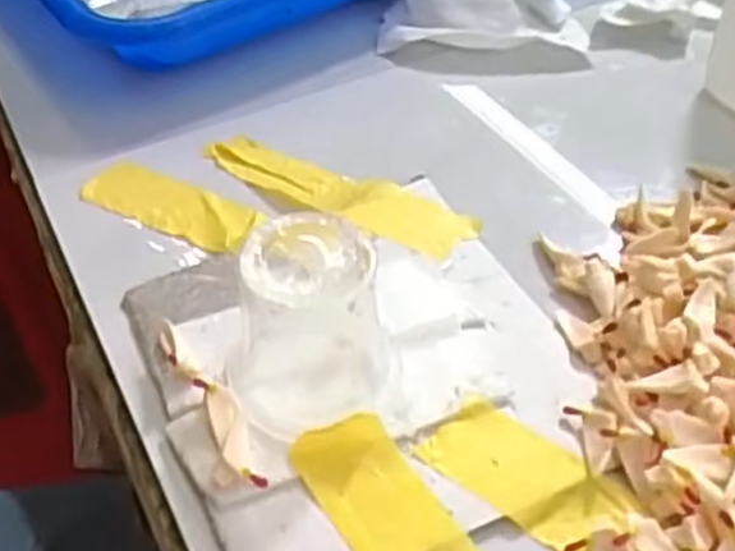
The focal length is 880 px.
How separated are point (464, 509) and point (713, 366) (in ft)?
0.20

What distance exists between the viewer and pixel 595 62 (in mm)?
295

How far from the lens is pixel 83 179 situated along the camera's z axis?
254 mm

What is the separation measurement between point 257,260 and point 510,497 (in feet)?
0.23

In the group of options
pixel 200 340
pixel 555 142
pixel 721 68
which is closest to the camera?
pixel 200 340

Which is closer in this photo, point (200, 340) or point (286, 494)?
point (286, 494)

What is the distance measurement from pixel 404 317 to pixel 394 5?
15.4 cm

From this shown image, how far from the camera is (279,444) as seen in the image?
0.19 metres

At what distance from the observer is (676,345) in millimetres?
198

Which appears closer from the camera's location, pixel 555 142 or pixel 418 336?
pixel 418 336

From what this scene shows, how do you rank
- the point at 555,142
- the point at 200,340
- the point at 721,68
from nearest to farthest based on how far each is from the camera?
the point at 200,340 → the point at 721,68 → the point at 555,142

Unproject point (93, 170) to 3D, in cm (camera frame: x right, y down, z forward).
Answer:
(-8.2, -3.1, 25.5)

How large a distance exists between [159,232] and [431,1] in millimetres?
135

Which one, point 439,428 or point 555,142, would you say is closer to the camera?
point 439,428

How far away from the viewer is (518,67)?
296 mm

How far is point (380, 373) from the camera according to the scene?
195 millimetres

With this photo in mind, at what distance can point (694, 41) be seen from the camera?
0.31 m

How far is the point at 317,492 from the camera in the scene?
18.0 centimetres

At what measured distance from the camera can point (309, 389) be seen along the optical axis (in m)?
0.19

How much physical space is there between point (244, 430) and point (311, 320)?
0.094 feet

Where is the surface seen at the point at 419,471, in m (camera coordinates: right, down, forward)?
(0.010, 0.039, 0.185)

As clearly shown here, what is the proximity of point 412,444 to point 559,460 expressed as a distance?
30 mm

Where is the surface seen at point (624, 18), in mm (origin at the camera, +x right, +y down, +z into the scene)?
(88, -89, 307)
